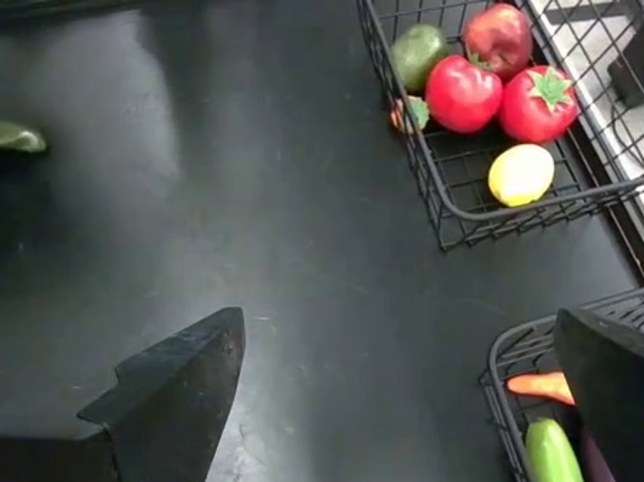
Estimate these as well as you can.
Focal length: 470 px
**Question:** In the picture, would the avocado at 416,53 be moved right or left to get to the cucumber at 557,464?
**Answer:** right

**Question:** Do the gripper's fingertips sit more than 20 centimeters away from the carrot at 540,385, measured in a straight line? Yes or no?
**Answer:** yes

**Question:** In terms of the image's left and right, which way does the lemon at 520,174 go to reach the avocado at 416,53?
**Answer:** left

